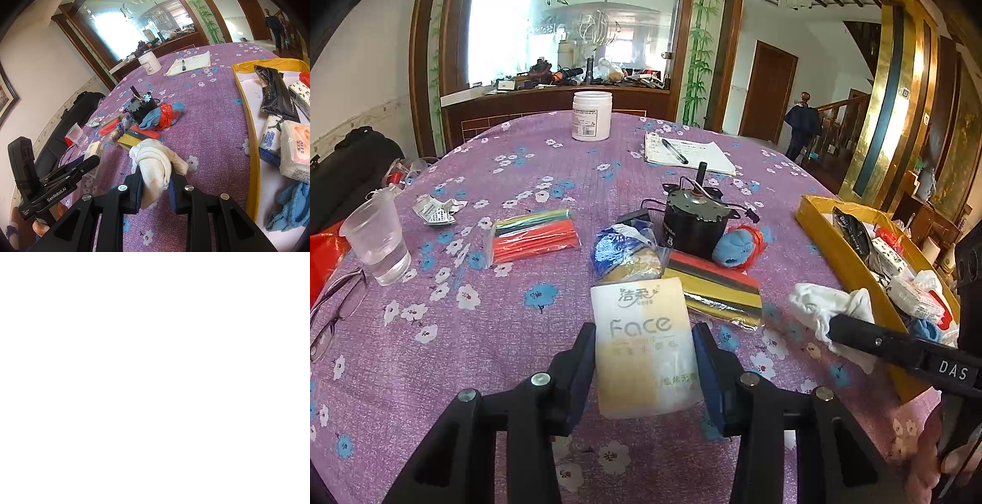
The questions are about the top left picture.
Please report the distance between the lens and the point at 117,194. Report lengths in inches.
2.7 inches

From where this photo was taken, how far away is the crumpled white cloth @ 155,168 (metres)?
0.094 metres

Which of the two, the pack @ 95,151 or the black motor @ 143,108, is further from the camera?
the black motor

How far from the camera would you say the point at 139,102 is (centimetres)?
23.1 centimetres

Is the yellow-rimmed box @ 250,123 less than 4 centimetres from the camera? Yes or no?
no

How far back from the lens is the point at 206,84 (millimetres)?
249 millimetres

